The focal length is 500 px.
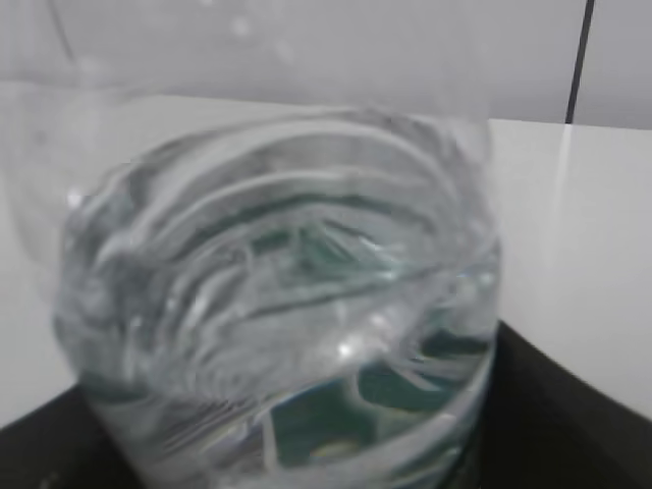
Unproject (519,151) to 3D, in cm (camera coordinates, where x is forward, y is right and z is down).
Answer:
(27.2, 10.3, -4.0)

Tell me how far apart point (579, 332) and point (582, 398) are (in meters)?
0.10

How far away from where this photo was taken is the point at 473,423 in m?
0.11

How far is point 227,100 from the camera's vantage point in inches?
16.21

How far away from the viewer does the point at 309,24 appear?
0.36 meters

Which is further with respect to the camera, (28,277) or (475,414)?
(28,277)

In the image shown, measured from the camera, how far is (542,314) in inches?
7.04

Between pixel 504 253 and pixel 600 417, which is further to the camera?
pixel 504 253

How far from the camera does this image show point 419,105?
0.35 meters

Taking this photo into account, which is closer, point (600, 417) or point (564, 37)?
point (600, 417)

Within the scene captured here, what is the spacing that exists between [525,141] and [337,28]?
0.509 feet

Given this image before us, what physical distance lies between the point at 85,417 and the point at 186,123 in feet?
1.02

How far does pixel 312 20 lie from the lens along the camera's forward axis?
0.36 metres

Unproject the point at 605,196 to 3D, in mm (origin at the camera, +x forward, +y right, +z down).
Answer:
(230, 127, -14)

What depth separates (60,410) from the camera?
0.08 m

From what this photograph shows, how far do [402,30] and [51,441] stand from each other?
0.32 meters

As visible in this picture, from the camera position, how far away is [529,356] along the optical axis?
0.09m
